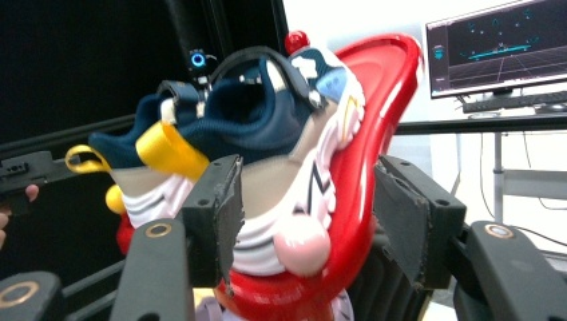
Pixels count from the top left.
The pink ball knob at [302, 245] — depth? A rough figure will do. The depth is 15 centimetres.
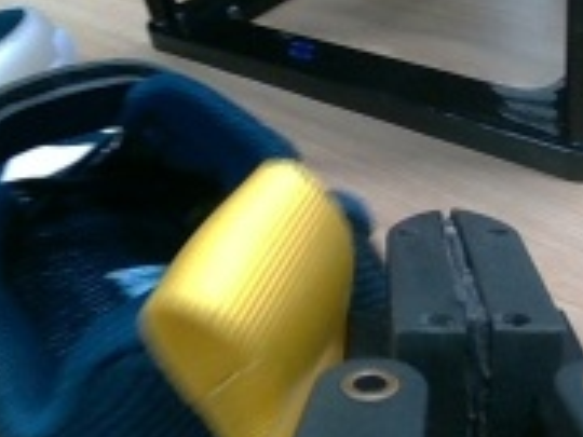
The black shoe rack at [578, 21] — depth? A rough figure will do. The depth is 21 centimetres.
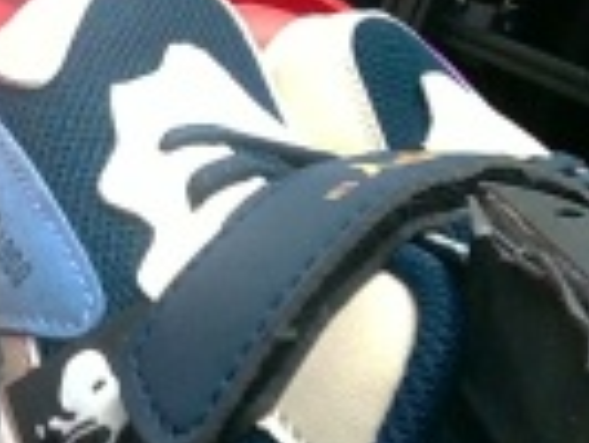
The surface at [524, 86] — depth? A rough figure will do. The depth is 141 centimetres.
